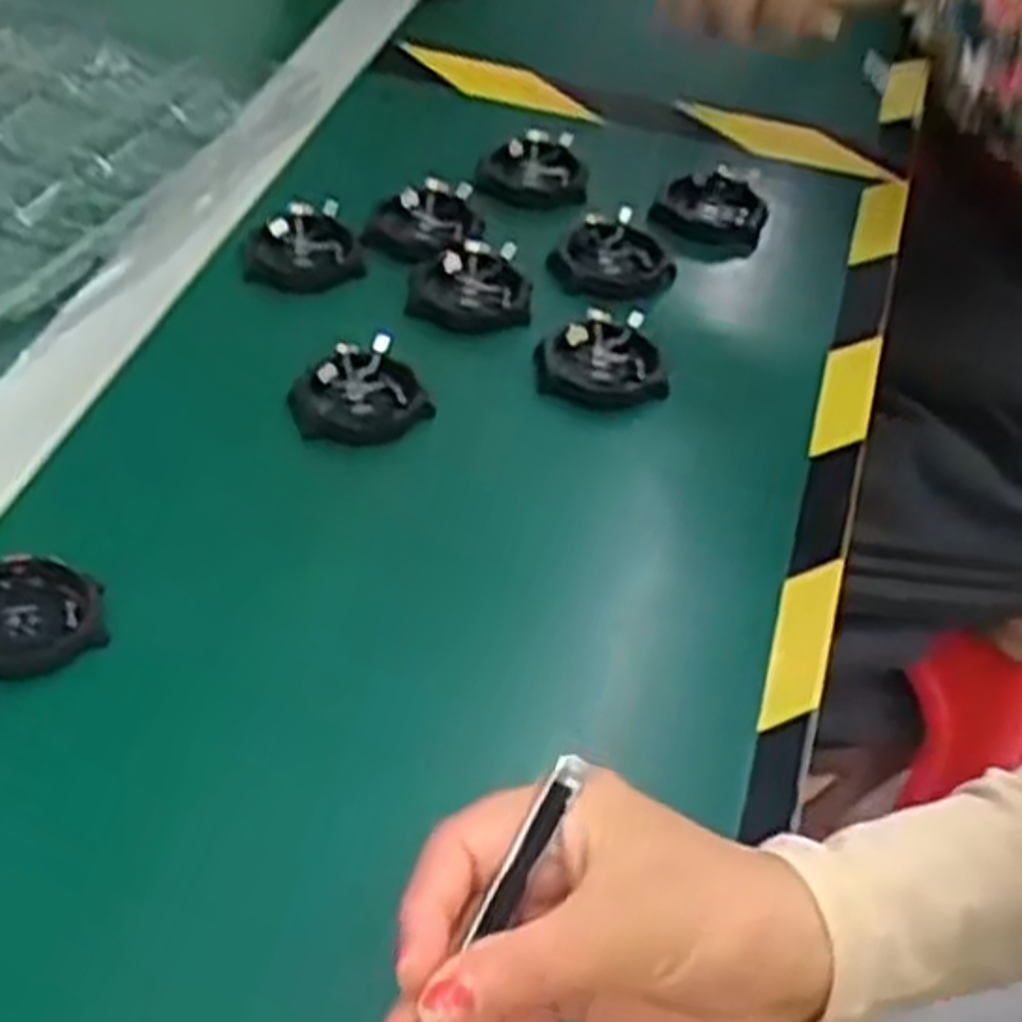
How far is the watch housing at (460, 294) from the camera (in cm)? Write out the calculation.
Endpoints: (407, 288), (531, 288)
Actual span ≈ 5.5 cm
Span in pixels = 531 - 407 = 124 px
Focal length ≈ 1290 px
Distance = focal length × actual span / span in pixels = 1290 × 5.5 / 124 = 57.2 cm
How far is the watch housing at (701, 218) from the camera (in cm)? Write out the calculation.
Endpoints: (648, 213), (769, 212)
Actual span ≈ 5.9 cm
Span in pixels = √((769 - 648)² + (213 - 212)²) = 121 px
Distance = focal length × actual span / span in pixels = 1290 × 5.9 / 121 = 62.9 cm
